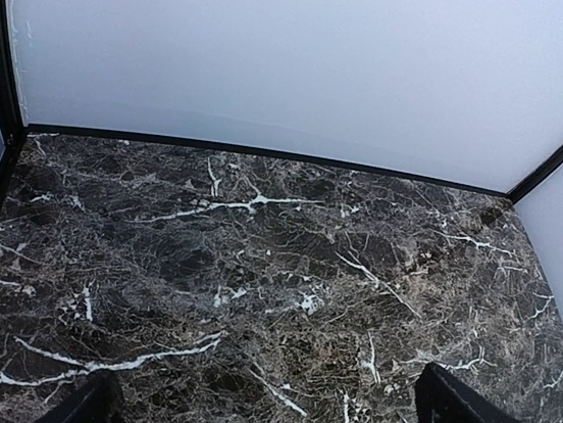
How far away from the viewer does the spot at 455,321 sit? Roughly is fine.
About 51 cm from the camera.

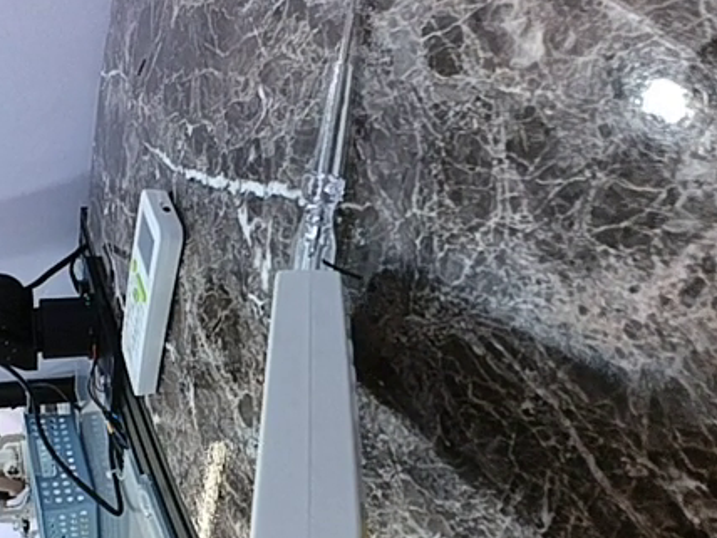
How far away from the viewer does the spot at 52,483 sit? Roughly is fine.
About 66 cm from the camera.

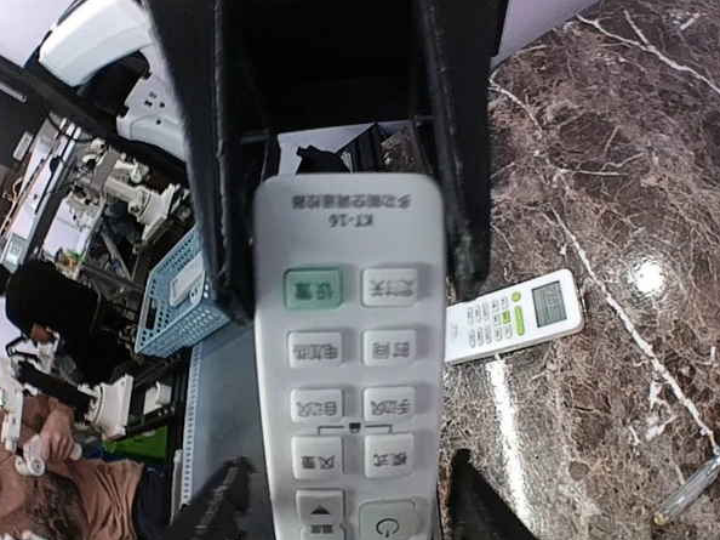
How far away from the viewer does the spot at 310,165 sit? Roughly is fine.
About 44 cm from the camera.

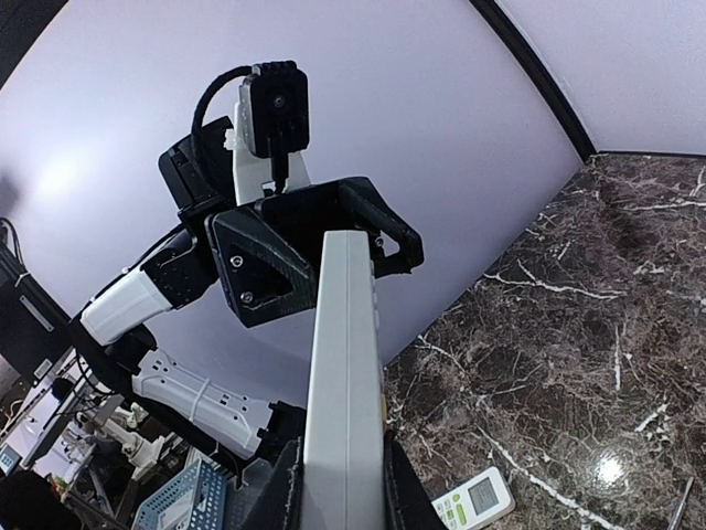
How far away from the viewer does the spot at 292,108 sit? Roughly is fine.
About 20 cm from the camera.

